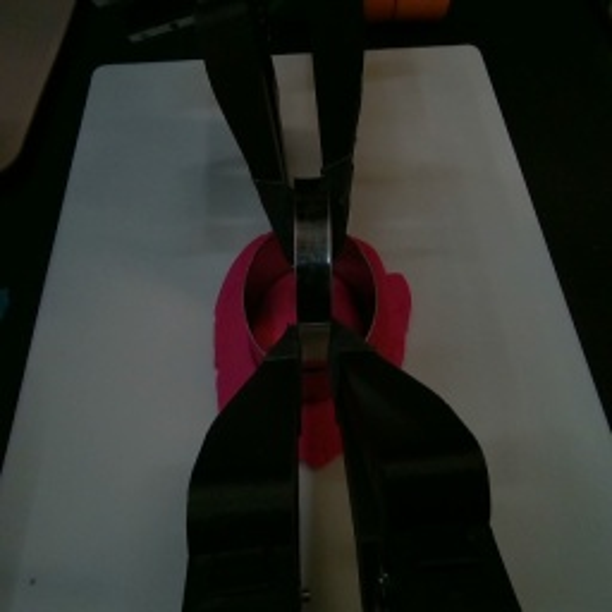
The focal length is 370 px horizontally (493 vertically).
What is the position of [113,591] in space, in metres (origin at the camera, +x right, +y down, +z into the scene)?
(-0.071, 0.078, 0.135)

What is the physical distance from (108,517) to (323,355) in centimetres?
9.6

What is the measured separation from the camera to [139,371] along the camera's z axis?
15.8 centimetres

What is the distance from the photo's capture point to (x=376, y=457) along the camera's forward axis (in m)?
0.080

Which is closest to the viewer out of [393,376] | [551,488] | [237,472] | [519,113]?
[237,472]

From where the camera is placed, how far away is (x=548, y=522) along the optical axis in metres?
0.143

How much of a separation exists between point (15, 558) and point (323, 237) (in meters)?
0.144

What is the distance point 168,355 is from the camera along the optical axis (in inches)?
6.32

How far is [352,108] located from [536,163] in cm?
13.2

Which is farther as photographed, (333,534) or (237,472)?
(333,534)

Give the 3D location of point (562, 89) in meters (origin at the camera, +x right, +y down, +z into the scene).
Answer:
(0.154, -0.098, 0.222)

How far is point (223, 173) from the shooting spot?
19.5 centimetres

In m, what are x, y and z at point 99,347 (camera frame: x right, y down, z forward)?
(-0.090, 0.013, 0.161)

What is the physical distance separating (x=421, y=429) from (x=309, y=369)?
54 millimetres

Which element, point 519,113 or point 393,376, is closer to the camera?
point 393,376

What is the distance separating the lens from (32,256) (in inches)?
7.09

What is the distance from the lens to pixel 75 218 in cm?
18.6

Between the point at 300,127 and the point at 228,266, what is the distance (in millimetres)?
74

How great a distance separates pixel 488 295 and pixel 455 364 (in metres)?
0.031

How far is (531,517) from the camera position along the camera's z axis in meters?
0.144

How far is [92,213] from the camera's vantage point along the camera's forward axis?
186mm

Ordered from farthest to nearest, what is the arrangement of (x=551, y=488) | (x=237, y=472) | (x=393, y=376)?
(x=551, y=488) > (x=393, y=376) > (x=237, y=472)
